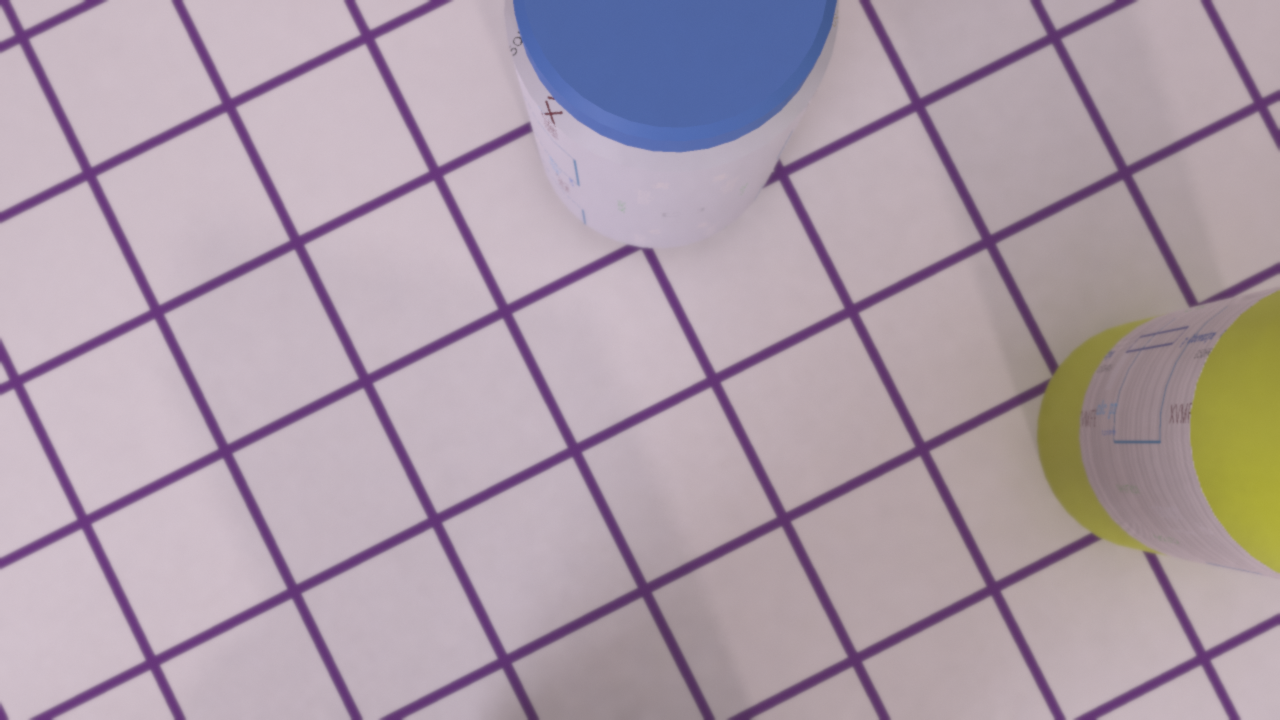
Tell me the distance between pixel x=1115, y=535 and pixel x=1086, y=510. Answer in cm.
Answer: It's about 1 cm.
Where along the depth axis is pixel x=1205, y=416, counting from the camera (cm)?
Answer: I'd estimate 30 cm.
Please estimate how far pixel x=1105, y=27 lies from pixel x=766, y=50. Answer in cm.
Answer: About 18 cm.
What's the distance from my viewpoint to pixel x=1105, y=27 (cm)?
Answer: 43 cm from the camera.
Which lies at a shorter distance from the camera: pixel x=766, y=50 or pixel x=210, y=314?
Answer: Pixel x=766, y=50, by the look of it.
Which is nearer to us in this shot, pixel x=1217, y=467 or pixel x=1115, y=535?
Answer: Pixel x=1217, y=467 is closer to the camera.
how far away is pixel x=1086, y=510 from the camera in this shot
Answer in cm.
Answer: Looks like 40 cm.
